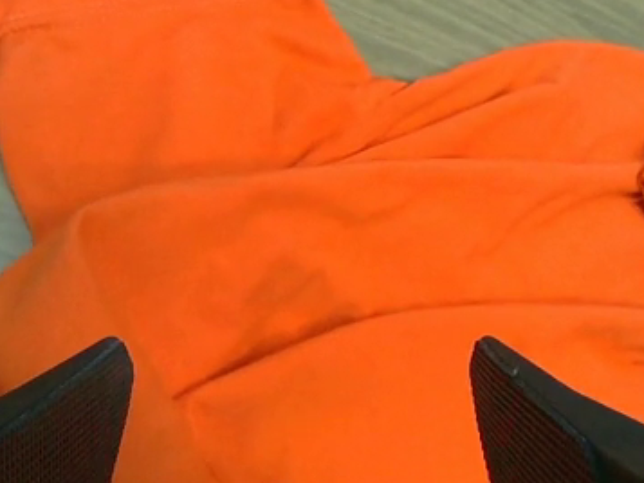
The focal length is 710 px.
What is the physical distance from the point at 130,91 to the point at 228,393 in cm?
12.7

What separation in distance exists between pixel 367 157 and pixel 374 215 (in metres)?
0.028

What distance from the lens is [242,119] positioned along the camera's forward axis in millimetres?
305

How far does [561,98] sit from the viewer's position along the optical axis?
0.394 metres

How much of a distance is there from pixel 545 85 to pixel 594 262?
100mm

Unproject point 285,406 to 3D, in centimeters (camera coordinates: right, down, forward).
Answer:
(-1.4, 6.6, 28.0)

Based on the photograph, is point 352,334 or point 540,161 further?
point 540,161

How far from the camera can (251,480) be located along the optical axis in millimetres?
269

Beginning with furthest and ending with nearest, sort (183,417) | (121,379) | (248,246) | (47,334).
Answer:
1. (248,246)
2. (183,417)
3. (47,334)
4. (121,379)

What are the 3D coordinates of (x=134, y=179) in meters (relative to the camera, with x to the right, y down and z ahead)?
(-0.074, -0.024, 0.279)

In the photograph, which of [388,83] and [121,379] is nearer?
[121,379]

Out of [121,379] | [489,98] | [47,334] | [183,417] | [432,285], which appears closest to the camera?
[121,379]

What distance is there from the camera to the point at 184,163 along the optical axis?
0.289m

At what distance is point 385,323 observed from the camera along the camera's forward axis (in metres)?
0.307

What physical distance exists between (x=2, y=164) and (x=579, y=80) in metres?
0.310

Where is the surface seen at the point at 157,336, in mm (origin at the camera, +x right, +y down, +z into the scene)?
(-60, 35, 256)

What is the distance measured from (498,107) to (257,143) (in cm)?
13.6

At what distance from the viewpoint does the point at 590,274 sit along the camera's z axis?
37.9 centimetres

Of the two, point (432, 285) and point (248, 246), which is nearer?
point (248, 246)

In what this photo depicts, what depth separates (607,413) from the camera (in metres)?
0.100

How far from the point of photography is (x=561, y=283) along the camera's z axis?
1.209 ft

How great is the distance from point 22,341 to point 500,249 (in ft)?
0.751

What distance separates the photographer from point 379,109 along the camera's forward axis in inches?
13.27
